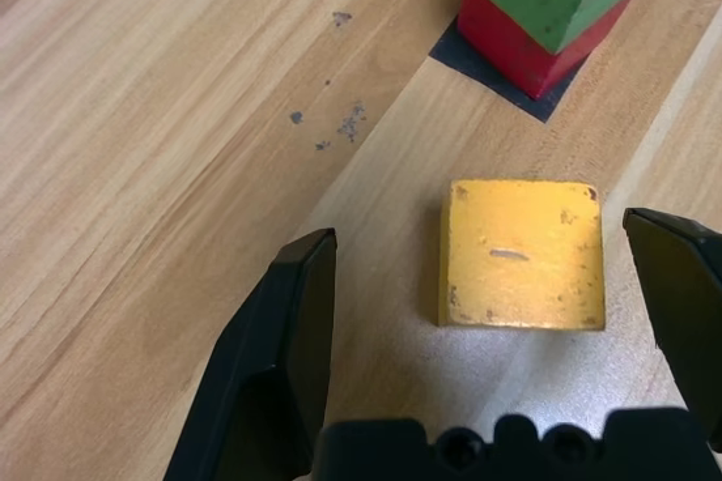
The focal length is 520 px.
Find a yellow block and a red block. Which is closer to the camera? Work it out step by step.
Yellow block: at (521, 239), depth: about 13.7 cm
Red block: at (532, 69), depth: about 17.3 cm
Comparison: 13.7 < 17.3
Closer: yellow block
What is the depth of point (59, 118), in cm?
17.7
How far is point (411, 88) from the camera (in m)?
0.19
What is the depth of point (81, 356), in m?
0.15
